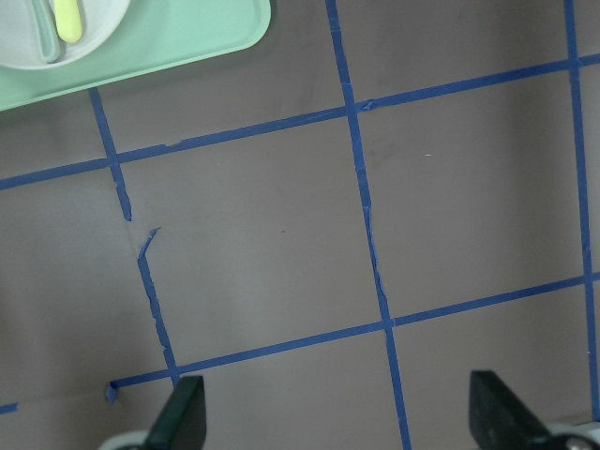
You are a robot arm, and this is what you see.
If I want the fingers aimed exactly at the round off-white plate near <100, 14>, how do I shift them without going forward, in cm?
Answer: The sideways and vertical offset from the gripper's axis to the round off-white plate near <100, 14> is 20.2 centimetres left and 22.9 centimetres up.
Would the gripper still be short of the round off-white plate near <100, 14> after advancing 40 centimetres in the direction it points?
Answer: No
